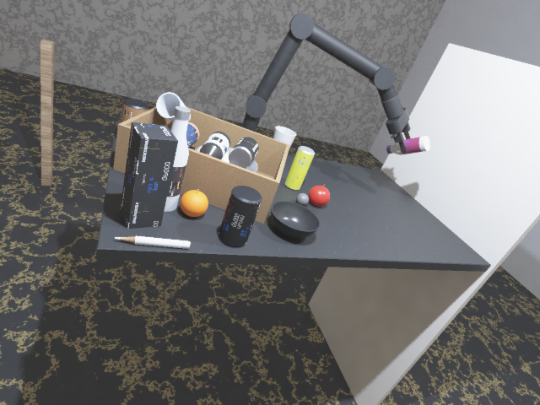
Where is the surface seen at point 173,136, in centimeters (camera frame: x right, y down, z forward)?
(-18.1, -12.3, 62.6)

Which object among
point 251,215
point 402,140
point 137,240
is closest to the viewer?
point 137,240

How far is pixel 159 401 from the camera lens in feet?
4.205

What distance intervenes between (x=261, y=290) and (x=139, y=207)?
1.412 metres

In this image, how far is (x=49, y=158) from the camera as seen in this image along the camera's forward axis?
2037mm

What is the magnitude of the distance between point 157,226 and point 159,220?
1.5cm

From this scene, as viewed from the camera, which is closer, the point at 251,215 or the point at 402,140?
the point at 251,215

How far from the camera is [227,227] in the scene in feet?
2.326

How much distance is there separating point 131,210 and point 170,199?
0.364 feet

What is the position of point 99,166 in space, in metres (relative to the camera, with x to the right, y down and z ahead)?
(-1.282, -0.268, 2.509)

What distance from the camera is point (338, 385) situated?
159.8cm

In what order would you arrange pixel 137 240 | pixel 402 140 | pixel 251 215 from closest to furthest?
pixel 137 240 → pixel 251 215 → pixel 402 140

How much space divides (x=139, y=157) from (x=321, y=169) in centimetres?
83.9

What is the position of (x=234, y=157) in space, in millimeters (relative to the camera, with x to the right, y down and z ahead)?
(-98, -122, 912)

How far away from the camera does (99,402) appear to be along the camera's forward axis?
1.211 meters

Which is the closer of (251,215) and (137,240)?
(137,240)

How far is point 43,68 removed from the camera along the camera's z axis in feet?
5.826

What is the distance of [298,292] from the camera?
6.732 ft

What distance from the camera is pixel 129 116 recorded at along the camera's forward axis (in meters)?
0.916

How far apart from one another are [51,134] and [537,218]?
2.344 metres

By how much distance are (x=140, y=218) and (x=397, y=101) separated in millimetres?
840

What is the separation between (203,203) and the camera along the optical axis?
75.4 cm
